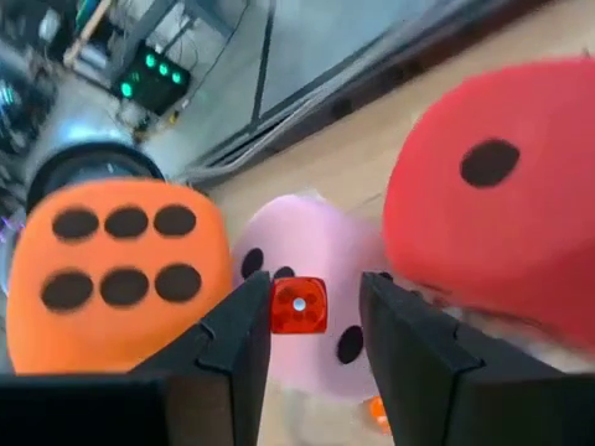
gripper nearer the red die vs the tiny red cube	The tiny red cube.
